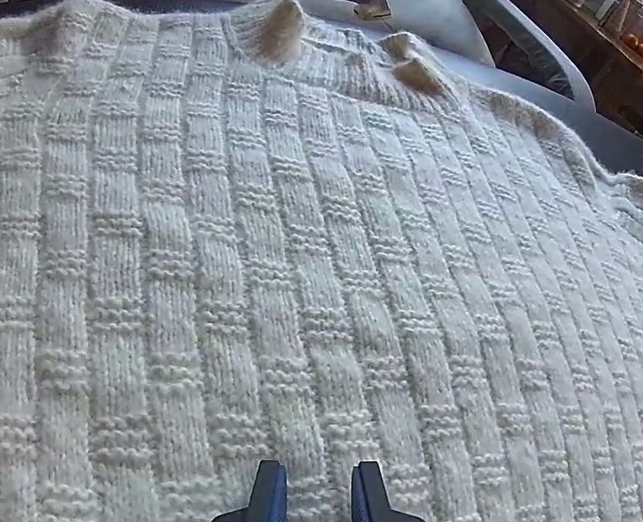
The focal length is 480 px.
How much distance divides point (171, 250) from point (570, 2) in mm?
1317

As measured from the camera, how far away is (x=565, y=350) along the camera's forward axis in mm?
194

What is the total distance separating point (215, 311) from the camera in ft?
0.491

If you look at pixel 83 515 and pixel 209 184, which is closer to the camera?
pixel 83 515

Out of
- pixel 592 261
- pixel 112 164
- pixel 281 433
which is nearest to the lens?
pixel 281 433

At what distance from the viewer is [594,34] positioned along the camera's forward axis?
3.008ft

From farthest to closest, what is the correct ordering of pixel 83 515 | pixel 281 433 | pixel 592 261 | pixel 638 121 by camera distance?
1. pixel 638 121
2. pixel 592 261
3. pixel 281 433
4. pixel 83 515

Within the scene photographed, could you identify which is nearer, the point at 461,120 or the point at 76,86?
the point at 76,86

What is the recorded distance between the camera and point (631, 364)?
20.6 centimetres

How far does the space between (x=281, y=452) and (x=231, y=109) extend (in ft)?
0.541

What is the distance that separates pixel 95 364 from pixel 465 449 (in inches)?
4.79

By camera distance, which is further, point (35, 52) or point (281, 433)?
point (35, 52)

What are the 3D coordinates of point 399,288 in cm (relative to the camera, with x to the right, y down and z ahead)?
(3.0, 1.0, 18.2)

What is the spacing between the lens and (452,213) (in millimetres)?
228

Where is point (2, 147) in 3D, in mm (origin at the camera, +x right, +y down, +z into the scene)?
(-131, -54, 163)

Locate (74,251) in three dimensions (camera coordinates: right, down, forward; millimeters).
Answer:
(-83, -6, 146)

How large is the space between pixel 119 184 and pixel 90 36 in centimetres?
12.0

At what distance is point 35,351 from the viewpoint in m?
0.120

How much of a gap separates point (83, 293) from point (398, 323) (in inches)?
4.31

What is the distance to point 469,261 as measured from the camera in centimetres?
20.8

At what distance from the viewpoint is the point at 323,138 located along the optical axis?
229 mm

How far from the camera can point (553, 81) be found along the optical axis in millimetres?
617

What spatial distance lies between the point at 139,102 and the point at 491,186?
0.192 m
